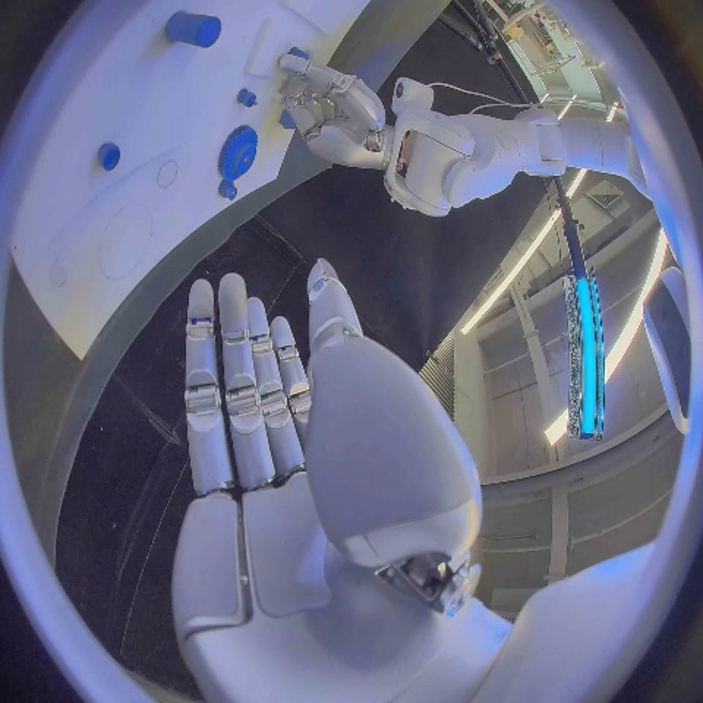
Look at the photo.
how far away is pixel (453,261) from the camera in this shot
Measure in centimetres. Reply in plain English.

Pixel (453,261) lies at roughly 98.7 cm from the camera.

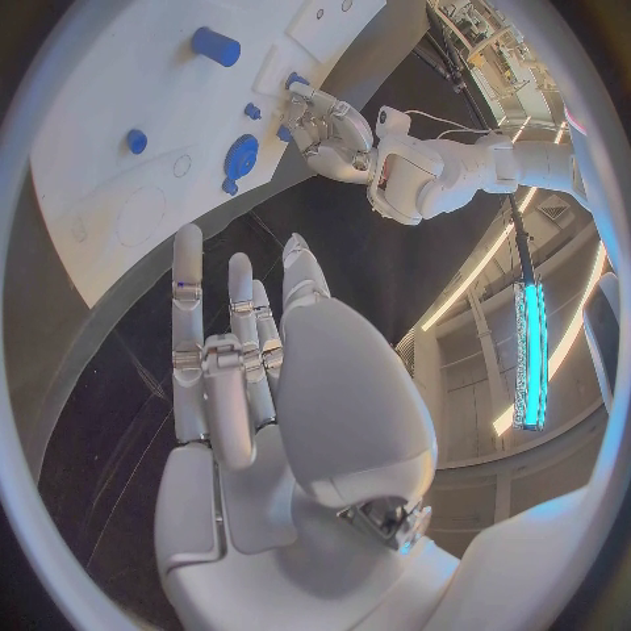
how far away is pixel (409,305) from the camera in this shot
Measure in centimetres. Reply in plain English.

Pixel (409,305) lies at roughly 113.2 cm from the camera.

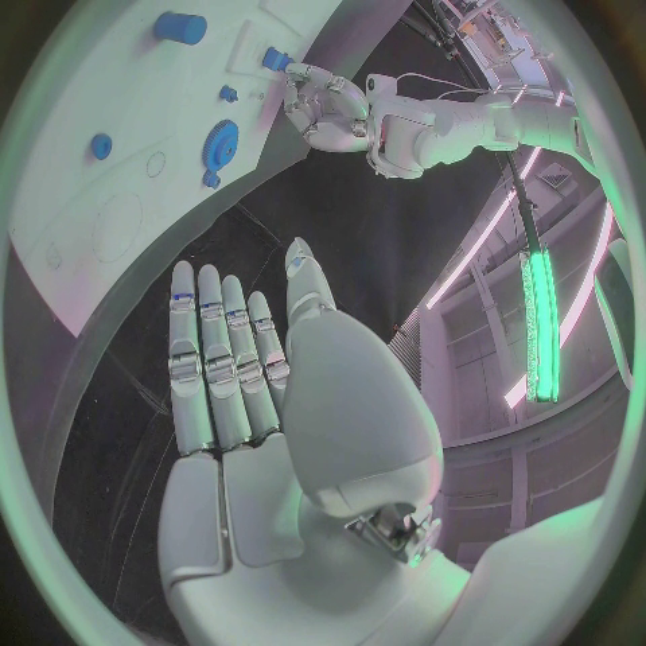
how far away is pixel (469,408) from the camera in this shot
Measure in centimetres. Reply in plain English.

Pixel (469,408) lies at roughly 188.7 cm from the camera.

